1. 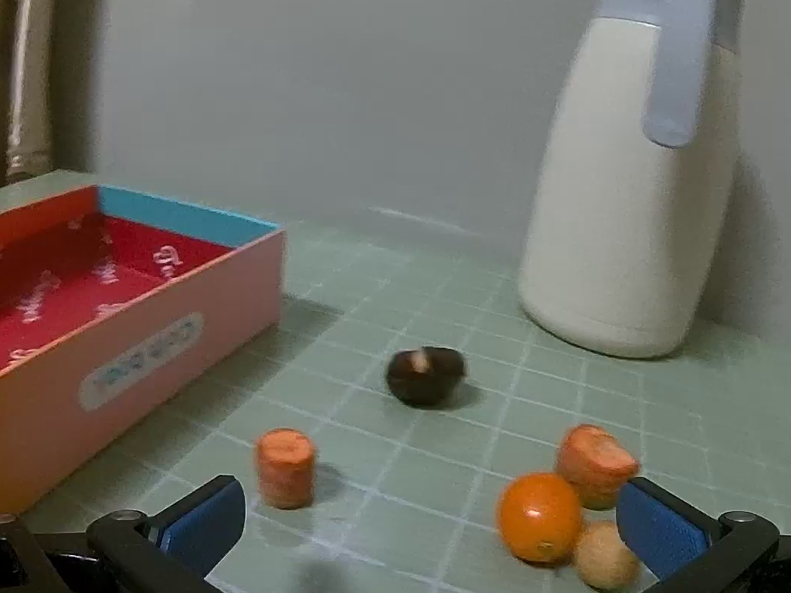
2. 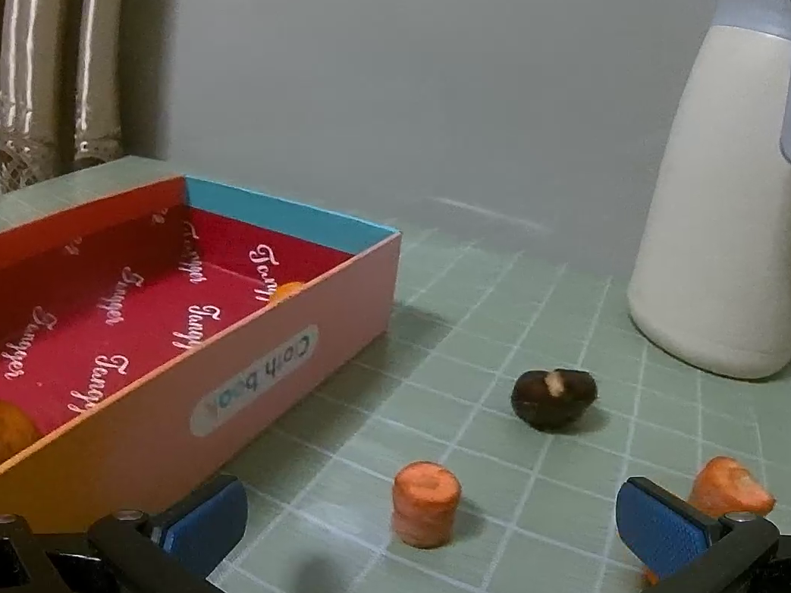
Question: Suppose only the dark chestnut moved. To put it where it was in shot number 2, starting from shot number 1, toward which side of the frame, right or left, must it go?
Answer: Right

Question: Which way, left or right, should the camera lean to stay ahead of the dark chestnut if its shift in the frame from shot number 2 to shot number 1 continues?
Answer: Left

